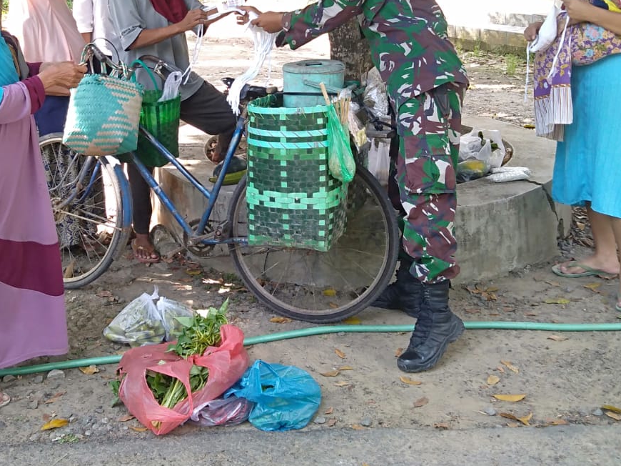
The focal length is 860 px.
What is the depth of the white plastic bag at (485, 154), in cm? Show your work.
Opposite edges: (458, 151), (506, 151)
Actual size ≈ 26.5 cm
Size in the image = 506 - 458 = 48 px
Distance = focal length × actual size / size in the image = 860 × 26.5 / 48 = 474.8 cm
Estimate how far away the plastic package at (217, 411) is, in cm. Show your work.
Opposite edges: (192, 414), (251, 408)
Actual size ≈ 22.2 cm
Size in the image = √((251 - 192)² + (414 - 408)²) = 59 px
Distance = focal length × actual size / size in the image = 860 × 22.2 / 59 = 323.6 cm
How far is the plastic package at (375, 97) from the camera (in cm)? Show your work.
Opposite edges: (374, 66), (378, 119)
Actual size ≈ 24.1 cm
Size in the image = √((378 - 374)² + (119 - 66)²) = 53 px
Distance = focal length × actual size / size in the image = 860 × 24.1 / 53 = 391.1 cm
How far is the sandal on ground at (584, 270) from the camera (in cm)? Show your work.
Opposite edges: (552, 273), (616, 273)
Actual size ≈ 32.2 cm
Size in the image = 616 - 552 = 64 px
Distance = focal length × actual size / size in the image = 860 × 32.2 / 64 = 432.7 cm
